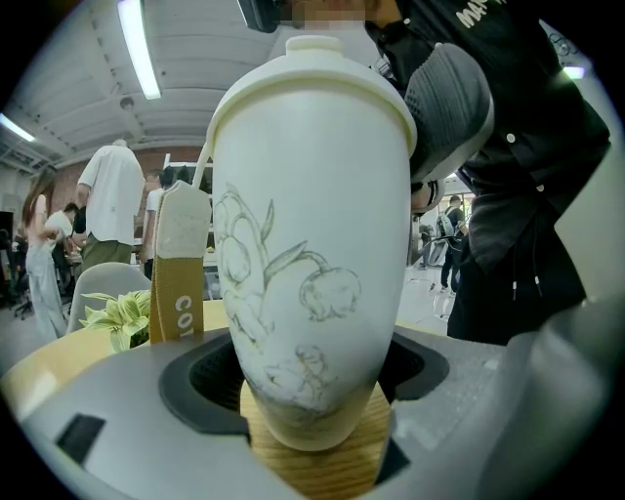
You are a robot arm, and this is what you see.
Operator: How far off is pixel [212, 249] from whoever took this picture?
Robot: 5.5 feet
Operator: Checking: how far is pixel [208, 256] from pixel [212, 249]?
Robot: 0.3 feet
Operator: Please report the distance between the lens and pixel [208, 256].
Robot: 5.4 feet
